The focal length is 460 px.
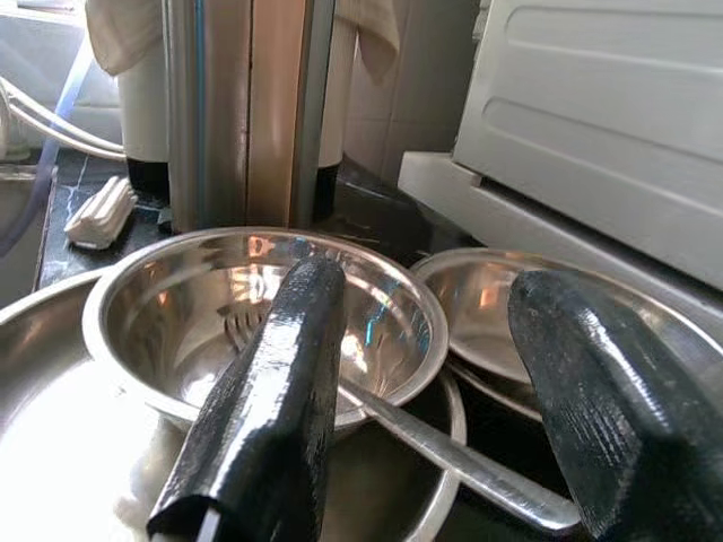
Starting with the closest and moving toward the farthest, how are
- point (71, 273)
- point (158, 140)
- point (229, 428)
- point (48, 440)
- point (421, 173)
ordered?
point (229, 428) < point (48, 440) < point (71, 273) < point (158, 140) < point (421, 173)

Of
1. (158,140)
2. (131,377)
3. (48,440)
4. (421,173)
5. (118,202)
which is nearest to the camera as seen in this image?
(131,377)

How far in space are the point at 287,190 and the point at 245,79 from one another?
0.263ft

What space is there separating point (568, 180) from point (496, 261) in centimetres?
16.9

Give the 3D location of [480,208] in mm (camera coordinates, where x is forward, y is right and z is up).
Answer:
(493, 131, 59)

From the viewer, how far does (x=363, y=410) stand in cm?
14.4

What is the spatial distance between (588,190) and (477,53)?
0.651 ft

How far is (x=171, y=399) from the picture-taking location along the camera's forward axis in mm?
132

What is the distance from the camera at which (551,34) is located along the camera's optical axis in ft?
1.302

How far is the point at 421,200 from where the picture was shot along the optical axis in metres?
0.585

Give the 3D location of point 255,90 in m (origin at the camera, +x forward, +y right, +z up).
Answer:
(0.296, -0.069, 0.112)

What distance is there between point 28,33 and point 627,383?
552 mm

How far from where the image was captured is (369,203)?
488mm

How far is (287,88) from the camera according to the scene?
303mm

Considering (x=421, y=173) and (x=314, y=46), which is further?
(x=421, y=173)

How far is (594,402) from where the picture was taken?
6.5 cm

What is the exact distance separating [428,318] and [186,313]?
0.111 meters

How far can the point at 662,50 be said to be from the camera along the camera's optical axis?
1.055 ft

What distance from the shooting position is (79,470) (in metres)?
0.163

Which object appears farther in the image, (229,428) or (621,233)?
(621,233)

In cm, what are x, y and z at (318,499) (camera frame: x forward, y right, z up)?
(6.4, -0.6, -3.4)

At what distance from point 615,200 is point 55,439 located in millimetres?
392

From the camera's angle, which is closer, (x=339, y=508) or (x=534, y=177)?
(x=339, y=508)
